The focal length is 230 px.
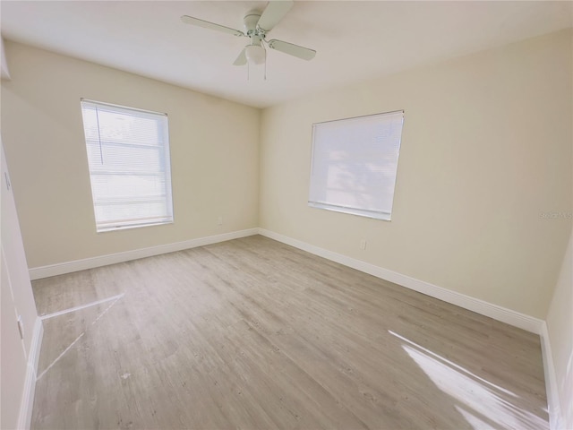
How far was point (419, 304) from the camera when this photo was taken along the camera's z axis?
2430mm

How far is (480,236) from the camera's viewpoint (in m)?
2.25

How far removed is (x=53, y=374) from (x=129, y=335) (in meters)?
0.44

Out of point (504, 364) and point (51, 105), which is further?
point (51, 105)

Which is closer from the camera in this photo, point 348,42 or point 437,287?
point 348,42

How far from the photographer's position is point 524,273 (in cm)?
206

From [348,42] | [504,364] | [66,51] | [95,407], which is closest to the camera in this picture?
[95,407]

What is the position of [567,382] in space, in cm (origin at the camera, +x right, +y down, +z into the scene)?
(151, 90, 125)

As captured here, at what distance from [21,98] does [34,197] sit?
1.01 metres

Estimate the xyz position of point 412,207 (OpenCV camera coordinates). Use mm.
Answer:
(1454, -88, 2678)

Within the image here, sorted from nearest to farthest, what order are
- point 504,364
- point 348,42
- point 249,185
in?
1. point 504,364
2. point 348,42
3. point 249,185

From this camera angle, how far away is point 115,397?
1.35m

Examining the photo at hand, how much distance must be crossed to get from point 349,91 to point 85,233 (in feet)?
12.6

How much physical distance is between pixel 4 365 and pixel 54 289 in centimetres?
188

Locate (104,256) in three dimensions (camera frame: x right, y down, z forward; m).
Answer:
(-2.42, 0.55, 3.07)

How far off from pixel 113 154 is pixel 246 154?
2072 millimetres

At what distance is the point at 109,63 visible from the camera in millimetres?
2670

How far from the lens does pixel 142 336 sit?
6.04 ft

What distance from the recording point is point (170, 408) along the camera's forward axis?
1299 millimetres

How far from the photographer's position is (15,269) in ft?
4.79

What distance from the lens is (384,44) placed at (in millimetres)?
2051

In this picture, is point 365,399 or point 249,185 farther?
point 249,185

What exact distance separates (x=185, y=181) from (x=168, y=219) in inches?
26.0
